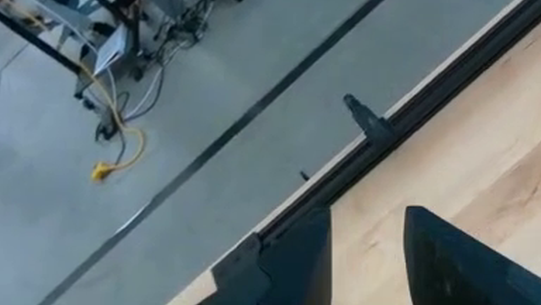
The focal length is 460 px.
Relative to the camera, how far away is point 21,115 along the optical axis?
13.417 ft

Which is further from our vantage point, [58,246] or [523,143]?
[58,246]

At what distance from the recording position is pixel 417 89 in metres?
0.436

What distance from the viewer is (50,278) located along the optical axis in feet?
8.328

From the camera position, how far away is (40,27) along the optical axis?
3485 millimetres

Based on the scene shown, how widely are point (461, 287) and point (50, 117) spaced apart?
4008 millimetres

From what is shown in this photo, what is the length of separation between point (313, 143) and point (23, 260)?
1.998m

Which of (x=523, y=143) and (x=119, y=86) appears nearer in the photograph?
(x=523, y=143)

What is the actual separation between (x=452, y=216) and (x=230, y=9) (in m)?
2.663

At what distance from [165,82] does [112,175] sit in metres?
0.634

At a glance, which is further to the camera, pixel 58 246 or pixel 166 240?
pixel 58 246

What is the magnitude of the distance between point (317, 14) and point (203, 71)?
0.777m

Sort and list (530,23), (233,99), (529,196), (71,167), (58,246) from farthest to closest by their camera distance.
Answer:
1. (71,167)
2. (58,246)
3. (233,99)
4. (530,23)
5. (529,196)

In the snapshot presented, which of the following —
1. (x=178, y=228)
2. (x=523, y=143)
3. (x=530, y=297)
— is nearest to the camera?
(x=530, y=297)

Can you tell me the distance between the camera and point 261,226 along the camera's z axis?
0.467 meters

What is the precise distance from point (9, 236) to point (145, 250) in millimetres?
1430

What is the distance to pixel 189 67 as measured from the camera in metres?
2.773

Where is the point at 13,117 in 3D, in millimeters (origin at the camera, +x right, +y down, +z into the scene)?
(-2186, -299, 4215)

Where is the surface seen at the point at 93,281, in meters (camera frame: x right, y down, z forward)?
(-0.824, 0.609, 2.277)

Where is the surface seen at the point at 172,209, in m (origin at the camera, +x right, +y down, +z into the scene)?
(-0.439, 0.261, 2.172)

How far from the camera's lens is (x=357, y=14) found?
2.017 meters

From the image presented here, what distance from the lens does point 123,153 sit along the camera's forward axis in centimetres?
274.7

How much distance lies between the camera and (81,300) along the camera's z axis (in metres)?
2.268
